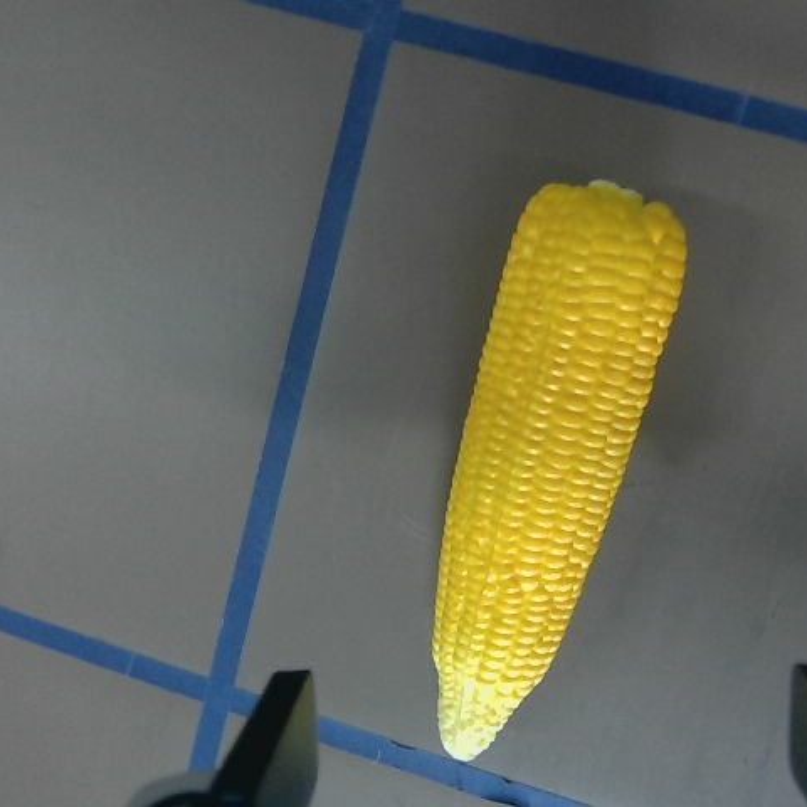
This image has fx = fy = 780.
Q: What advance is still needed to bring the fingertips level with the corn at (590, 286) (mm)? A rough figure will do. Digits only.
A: 52
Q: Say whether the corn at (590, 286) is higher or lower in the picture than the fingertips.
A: higher
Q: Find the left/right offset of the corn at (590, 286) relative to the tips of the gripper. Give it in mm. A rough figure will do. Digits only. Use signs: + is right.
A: 15
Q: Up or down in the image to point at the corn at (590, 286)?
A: up
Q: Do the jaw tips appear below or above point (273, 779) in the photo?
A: above
